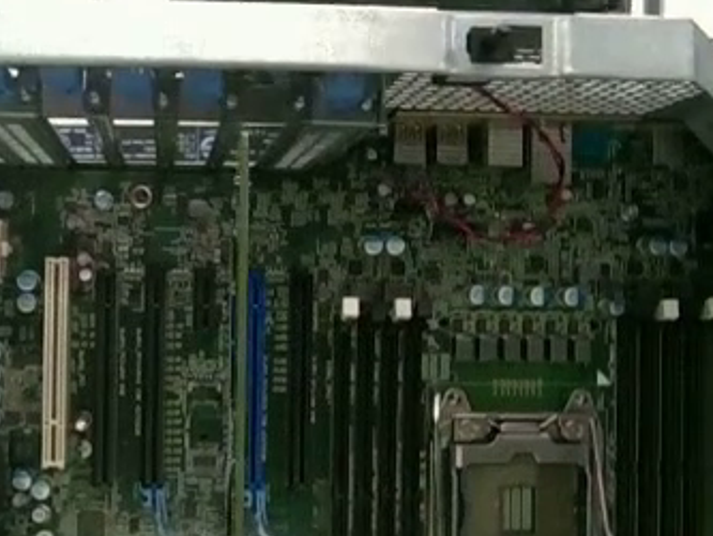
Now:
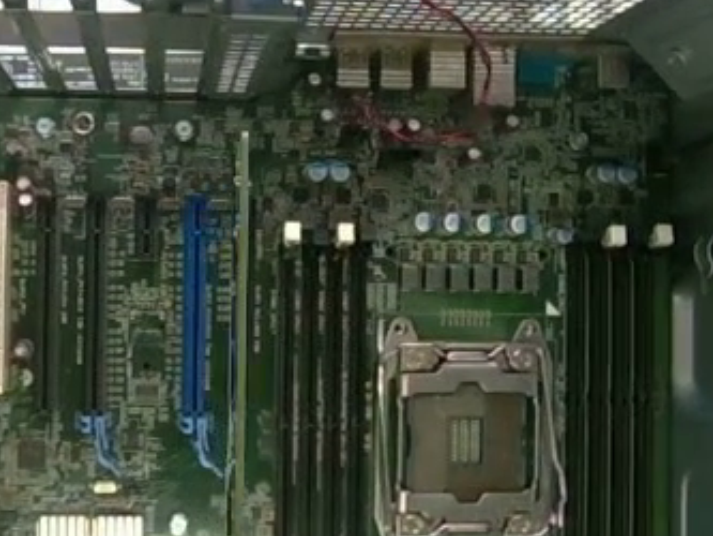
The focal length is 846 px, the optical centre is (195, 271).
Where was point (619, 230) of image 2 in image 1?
[672, 304]
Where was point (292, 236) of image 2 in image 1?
[350, 312]
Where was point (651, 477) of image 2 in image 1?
out of view
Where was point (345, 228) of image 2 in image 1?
[402, 303]
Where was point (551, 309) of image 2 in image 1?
[602, 379]
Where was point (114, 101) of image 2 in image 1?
[171, 175]
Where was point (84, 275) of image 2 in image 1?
[142, 347]
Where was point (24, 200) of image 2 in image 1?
[84, 275]
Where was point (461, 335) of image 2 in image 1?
[513, 405]
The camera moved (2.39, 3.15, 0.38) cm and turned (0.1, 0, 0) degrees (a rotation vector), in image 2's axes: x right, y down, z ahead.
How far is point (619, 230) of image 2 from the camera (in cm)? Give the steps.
Same point in image 1: (672, 304)
Lens distortion: small
With the camera's turn undone = (672, 304) rotated by (-0.1, 0, 0) degrees = (672, 305)
Parallax in y = 305 - 230 = 75 px
Pixels from centre = 305 - 271 = 34 px
Depth = (focal length · move down - pixels from centre · move ahead) / parallax = (846 · 3.15 - 34 · 0.38) / 75 = (2664.9 - 12.92) / 75 = 2651.98 / 75 = 35.4 cm
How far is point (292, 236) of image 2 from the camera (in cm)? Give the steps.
Same point in image 1: (350, 312)
Lens distortion: small
With the camera's turn undone = (350, 312) rotated by (-0.1, 0, 0) degrees = (350, 313)
Parallax in y = 313 - 236 = 77 px
Pixels from centre = 313 - 271 = 42 px
Depth = (focal length · move down - pixels from centre · move ahead) / parallax = (846 · 3.15 - 42 · 0.38) / 77 = (2664.9 - 15.96) / 77 = 2648.94 / 77 = 34.4 cm
